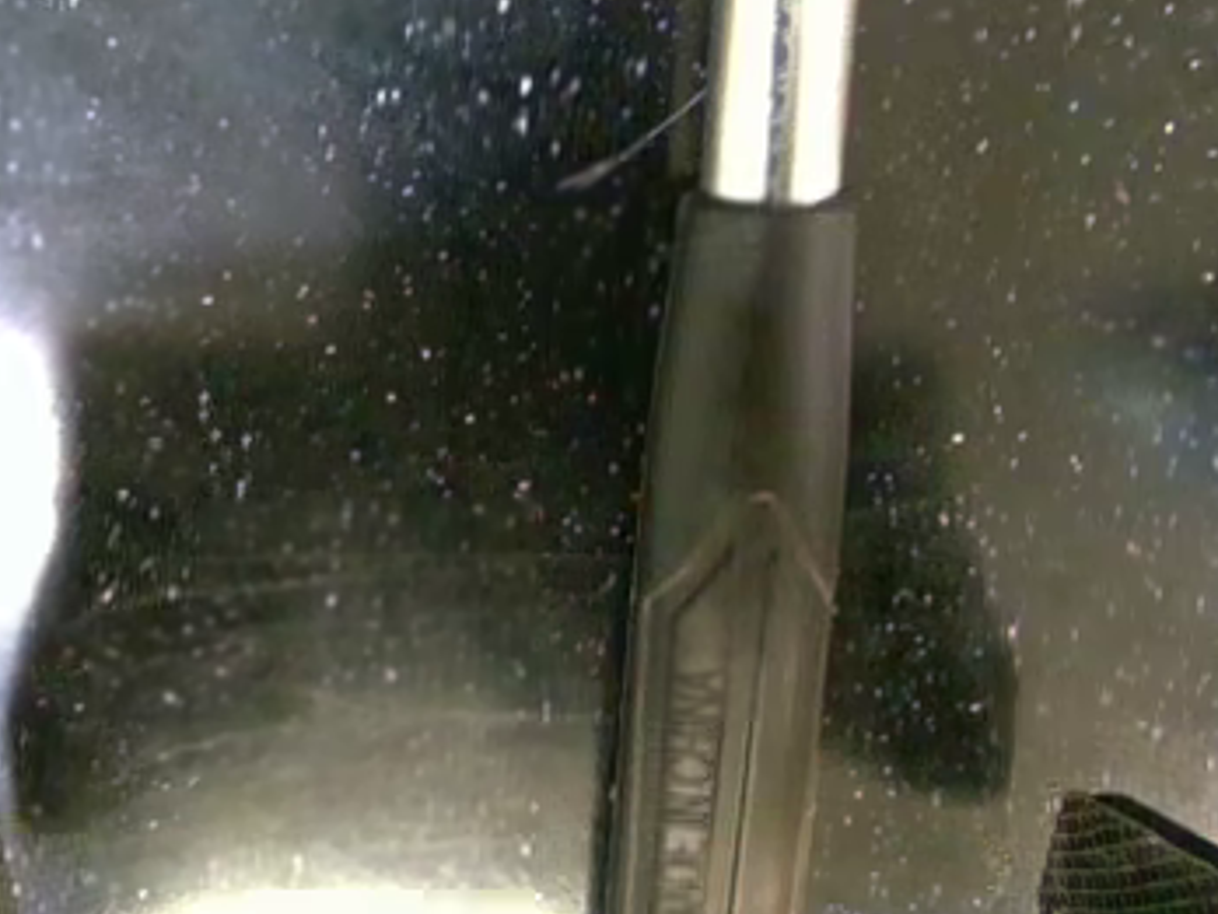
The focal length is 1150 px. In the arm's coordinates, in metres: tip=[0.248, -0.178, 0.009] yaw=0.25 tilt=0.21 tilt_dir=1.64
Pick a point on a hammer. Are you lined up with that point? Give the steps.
Hammer: pixel (729, 597)
Going straight down, the gripper lands at: (531, 801)
Offset right in the image ~ 0.014 m
Offset up in the image ~ 0.022 m
Image right, in the arm's axes = (cos(yaw), sin(yaw)) = (cos(0.25), sin(0.25)) = (0.969, 0.247)
Image up, in the arm's axes = (-sin(yaw), cos(yaw)) = (-0.247, 0.969)
Move = offset right * image right + offset up * image up = 0.014 * (0.969, 0.247) + 0.022 * (-0.247, 0.969) = (0.008, 0.025) m
New position = tip + move = (0.248, -0.178) + (0.008, 0.025) = (0.256, -0.153) m
Length of the move = sqrt(0.008**2 + 0.025**2) = 0.026 m
Lined up (within 0.02 m)? 0.026 >= 0.02, so no
